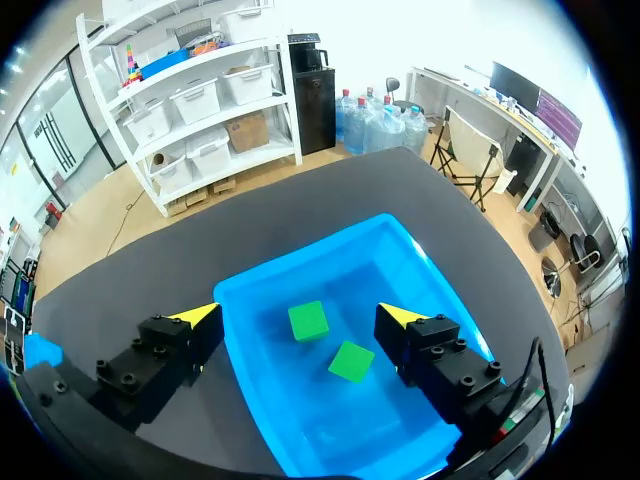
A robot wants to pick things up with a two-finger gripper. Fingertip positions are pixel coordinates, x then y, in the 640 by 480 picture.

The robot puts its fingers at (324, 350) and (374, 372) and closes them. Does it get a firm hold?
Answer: Yes

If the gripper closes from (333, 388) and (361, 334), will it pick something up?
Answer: Yes

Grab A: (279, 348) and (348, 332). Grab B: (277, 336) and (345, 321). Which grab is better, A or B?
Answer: B

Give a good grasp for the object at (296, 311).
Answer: [[283, 331], [336, 317]]

